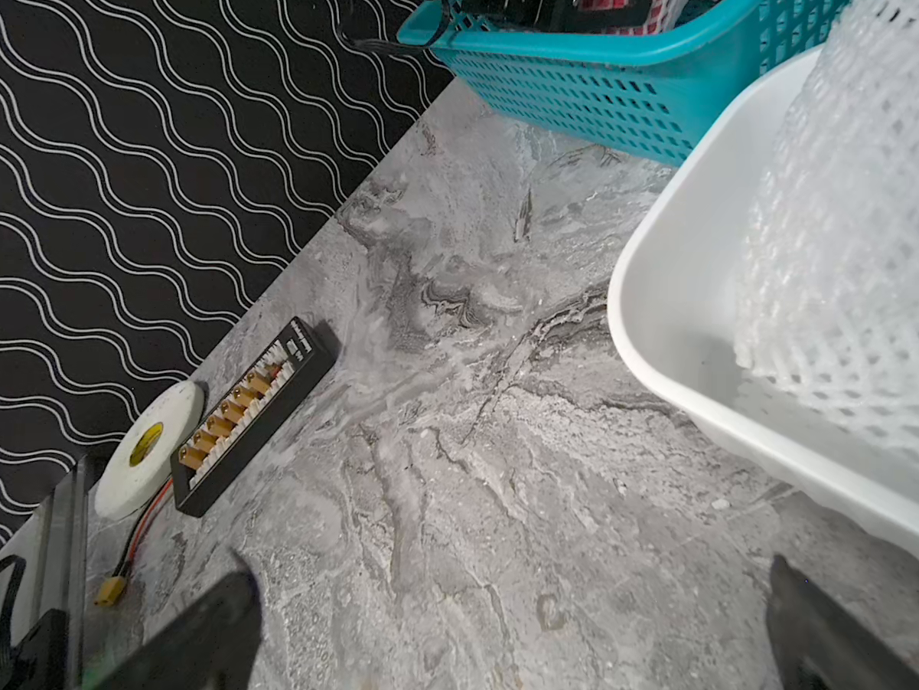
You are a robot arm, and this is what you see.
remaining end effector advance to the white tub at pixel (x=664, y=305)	11.5 centimeters
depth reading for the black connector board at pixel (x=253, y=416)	37.1 centimeters
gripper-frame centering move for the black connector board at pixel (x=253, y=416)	Left 19.3 centimeters, down 14.2 centimeters
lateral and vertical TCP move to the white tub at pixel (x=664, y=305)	Right 5.5 centimeters, up 0.1 centimeters
